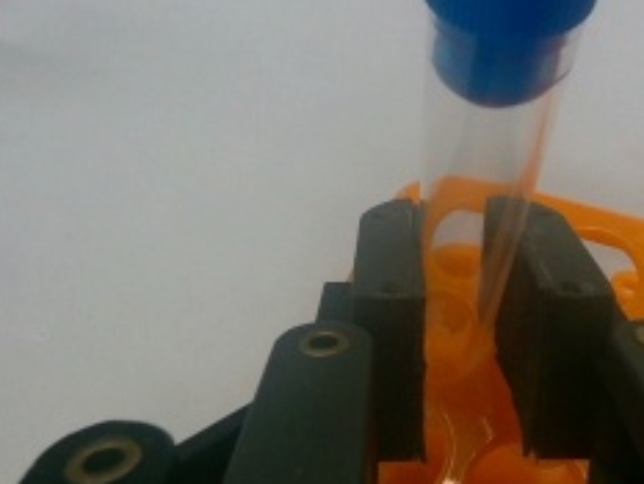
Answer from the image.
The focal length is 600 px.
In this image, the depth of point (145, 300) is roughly 18.4 centimeters.
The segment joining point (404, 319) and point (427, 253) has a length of 1.4 centimeters.
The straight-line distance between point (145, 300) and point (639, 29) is 20.5 centimeters.
